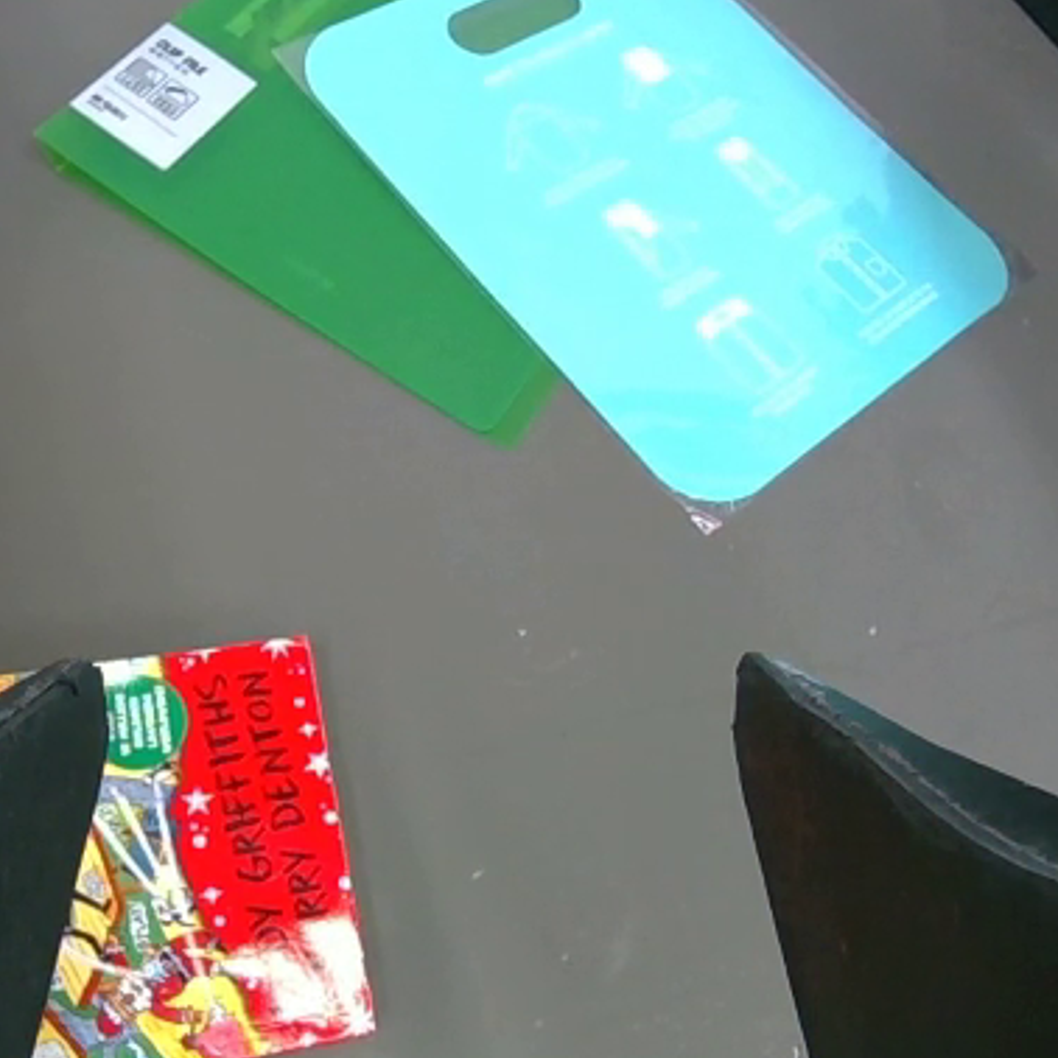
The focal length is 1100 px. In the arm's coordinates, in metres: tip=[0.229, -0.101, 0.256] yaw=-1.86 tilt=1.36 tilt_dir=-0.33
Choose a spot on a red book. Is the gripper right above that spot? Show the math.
Red book: at (211, 953)
Spot straight below the gripper: (306, 930)
Offset right in the picture ~ -0.028 m
Offset up in the picture ~ -0.007 m
Picture right, in the arm's axes = (cos(yaw), sin(yaw)) = (cos(-1.86), sin(-1.86)) = (-0.285, -0.958)
Picture up, in the arm's axes = (-sin(yaw), cos(yaw)) = (0.958, -0.285)
Move = offset right * picture right + offset up * picture up = -0.028 * (-0.285, -0.958) + (-0.007) * (0.958, -0.285) = (0.001, 0.029) m
Goal = tip + move = (0.229, -0.101) + (0.001, 0.029) = (0.230, -0.072) m
Distance to move = sqrt(0.001**2 + 0.029**2) = 0.029 m
Lined up (within 0.02 m)? 0.029 >= 0.02, so no
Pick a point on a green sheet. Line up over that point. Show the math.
Green sheet: at (272, 197)
Spot straight below the gripper: (306, 930)
Offset right in the picture ~ -0.029 m
Offset up in the picture ~ 0.313 m
Picture right, in the arm's axes = (cos(yaw), sin(yaw)) = (cos(-1.86), sin(-1.86)) = (-0.285, -0.958)
Picture up, in the arm's axes = (-sin(yaw), cos(yaw)) = (0.958, -0.285)
Move = offset right * picture right + offset up * picture up = -0.029 * (-0.285, -0.958) + 0.313 * (0.958, -0.285) = (0.308, -0.061) m
Goal = tip + move = (0.229, -0.101) + (0.308, -0.061) = (0.537, -0.162) m
Distance to move = sqrt(0.308**2 + (-0.061)**2) = 0.314 m
Lined up before the move (within 0.02 m)? 0.314 >= 0.02, so no
